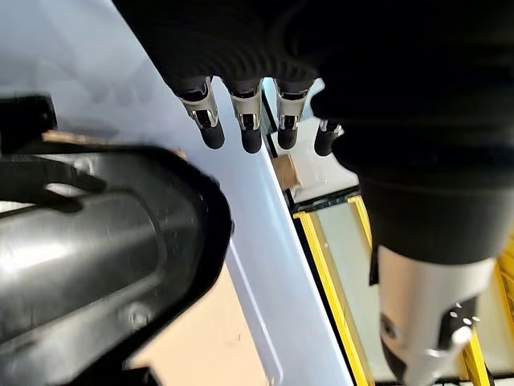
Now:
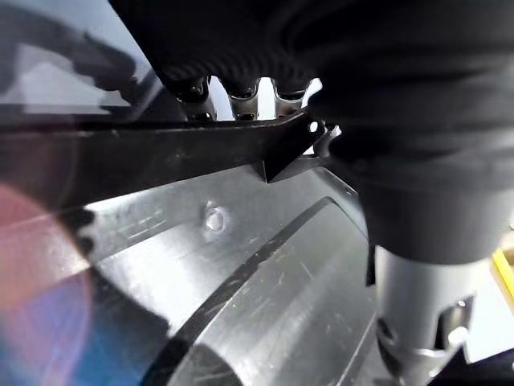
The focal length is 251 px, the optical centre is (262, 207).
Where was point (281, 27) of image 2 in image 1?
on the gripper
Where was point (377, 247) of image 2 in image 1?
on the gripper
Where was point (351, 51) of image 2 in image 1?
on the gripper
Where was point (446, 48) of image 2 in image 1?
on the gripper
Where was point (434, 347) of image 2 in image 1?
on the gripper
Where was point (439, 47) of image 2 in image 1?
on the gripper
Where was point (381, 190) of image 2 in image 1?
on the gripper
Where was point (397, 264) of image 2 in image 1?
on the gripper
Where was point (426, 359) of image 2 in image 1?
on the gripper
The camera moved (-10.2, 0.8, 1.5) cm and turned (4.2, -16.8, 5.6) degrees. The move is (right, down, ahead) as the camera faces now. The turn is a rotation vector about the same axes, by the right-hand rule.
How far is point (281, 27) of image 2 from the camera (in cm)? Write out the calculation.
Same point in image 1: it moves with the camera, so can't triangulate
Depth by eye: about 5.7 cm
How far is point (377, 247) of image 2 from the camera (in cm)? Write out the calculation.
Same point in image 1: it moves with the camera, so can't triangulate
Depth by eye: about 7.1 cm
